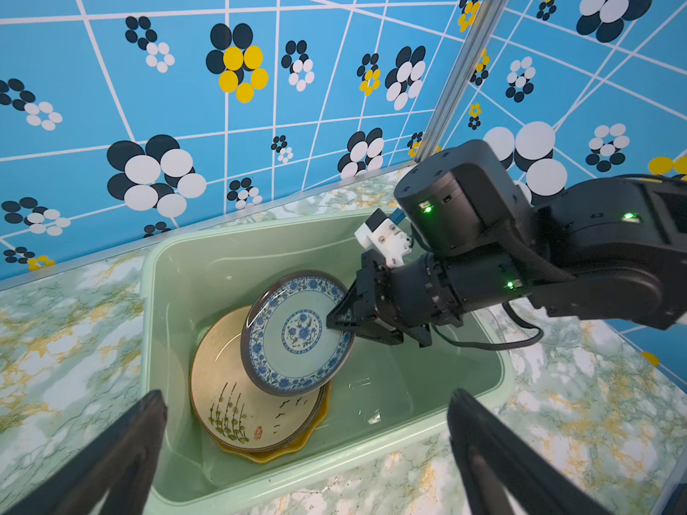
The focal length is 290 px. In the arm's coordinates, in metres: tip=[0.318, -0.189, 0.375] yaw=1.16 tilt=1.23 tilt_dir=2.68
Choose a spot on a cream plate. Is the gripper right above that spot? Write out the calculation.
Cream plate: pixel (254, 421)
Where the gripper would land: (272, 476)
Gap right in the image ≈ -0.019 m
Gap up in the image ≈ 0.069 m
Image right, in the arm's axes = (cos(yaw), sin(yaw)) = (cos(1.16), sin(1.16)) = (0.399, 0.917)
Image up, in the arm's axes = (-sin(yaw), cos(yaw)) = (-0.917, 0.399)
Move = gap right × image right + gap up × image up = -0.019 × (0.399, 0.917) + 0.069 × (-0.917, 0.399) = (-0.071, 0.010) m
Goal = tip + move = (0.318, -0.189) + (-0.071, 0.010) = (0.247, -0.179) m
Distance to move = √((-0.071)² + 0.010²) = 0.072 m
Lined up (within 0.02 m)? 0.072 ≥ 0.02, so no
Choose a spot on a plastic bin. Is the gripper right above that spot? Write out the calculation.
Plastic bin: pixel (208, 271)
Where the gripper would land: (272, 476)
Gap right in the image ≈ -0.096 m
Gap up in the image ≈ 0.210 m
Image right, in the arm's axes = (cos(yaw), sin(yaw)) = (cos(1.16), sin(1.16)) = (0.399, 0.917)
Image up, in the arm's axes = (-sin(yaw), cos(yaw)) = (-0.917, 0.399)
Move = gap right × image right + gap up × image up = -0.096 × (0.399, 0.917) + 0.210 × (-0.917, 0.399) = (-0.231, -0.004) m
Goal = tip + move = (0.318, -0.189) + (-0.231, -0.004) = (0.087, -0.193) m
Distance to move = √((-0.231)² + (-0.004)²) = 0.231 m
Lined up (within 0.02 m)? 0.231 ≥ 0.02, so no
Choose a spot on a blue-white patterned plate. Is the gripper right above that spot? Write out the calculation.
Blue-white patterned plate: pixel (294, 352)
Where the gripper would land: (272, 476)
Gap right in the image ≈ 0.023 m
Gap up in the image ≈ 0.122 m
Image right, in the arm's axes = (cos(yaw), sin(yaw)) = (cos(1.16), sin(1.16)) = (0.399, 0.917)
Image up, in the arm's axes = (-sin(yaw), cos(yaw)) = (-0.917, 0.399)
Move = gap right × image right + gap up × image up = 0.023 × (0.399, 0.917) + 0.122 × (-0.917, 0.399) = (-0.103, 0.070) m
Goal = tip + move = (0.318, -0.189) + (-0.103, 0.070) = (0.215, -0.119) m
Distance to move = √((-0.103)² + 0.070²) = 0.125 m
Lined up (within 0.02 m)? 0.125 ≥ 0.02, so no
